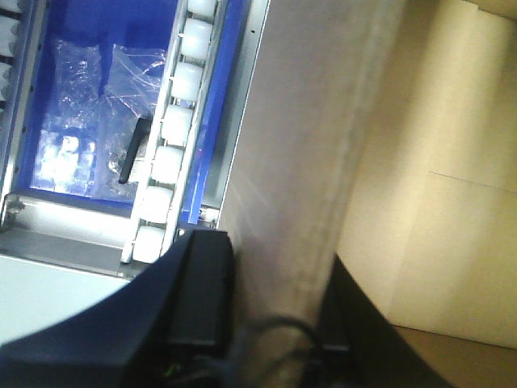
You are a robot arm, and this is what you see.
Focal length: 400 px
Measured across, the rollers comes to 2.3 cm.
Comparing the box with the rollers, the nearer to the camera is the box.
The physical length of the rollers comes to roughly 3.3 cm.
